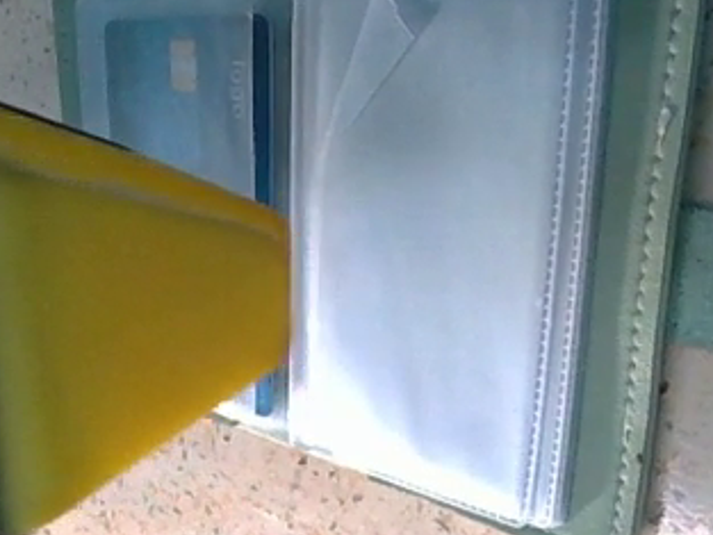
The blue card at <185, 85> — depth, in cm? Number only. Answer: 19.7
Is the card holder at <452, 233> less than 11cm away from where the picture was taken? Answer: no
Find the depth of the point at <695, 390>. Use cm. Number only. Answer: 14.2
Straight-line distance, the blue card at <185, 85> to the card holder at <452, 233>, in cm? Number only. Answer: 7.4
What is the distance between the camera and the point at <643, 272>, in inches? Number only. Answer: 5.5
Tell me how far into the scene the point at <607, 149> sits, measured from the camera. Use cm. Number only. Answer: 14.0
